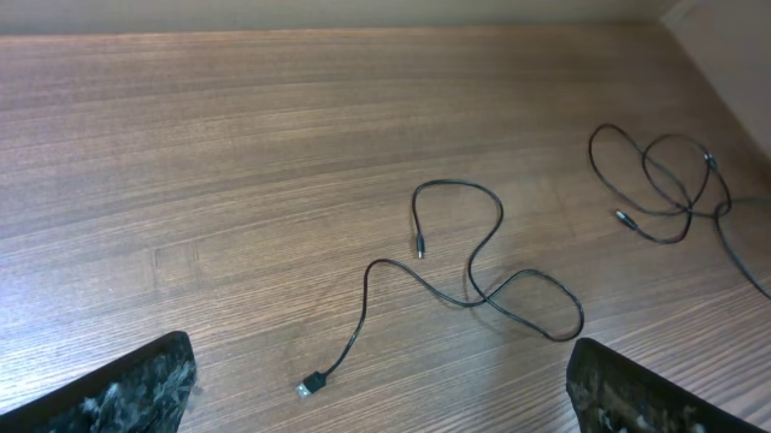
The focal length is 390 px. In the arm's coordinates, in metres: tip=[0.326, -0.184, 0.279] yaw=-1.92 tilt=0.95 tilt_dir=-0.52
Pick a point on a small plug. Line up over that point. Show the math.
Small plug: at (315, 383)
Spot straight below the gripper: (309, 397)
Offset right in the image ≈ 0.004 m
Offset up in the image ≈ 0.012 m
Image right, in the arm's axes = (cos(yaw), sin(yaw)) = (cos(-1.92), sin(-1.92)) = (-0.342, -0.940)
Image up, in the arm's axes = (-sin(yaw), cos(yaw)) = (0.940, -0.342)
Move = offset right · image right + offset up · image up = 0.004 · (-0.342, -0.940) + 0.012 · (0.940, -0.342) = (0.010, -0.008) m
Target = tip + move = (0.326, -0.184) + (0.010, -0.008) = (0.336, -0.192) m
Length of the move = √(0.010² + (-0.008)²) = 0.013 m
Lined up already (within 0.02 m)? 0.013 < 0.02, so yes
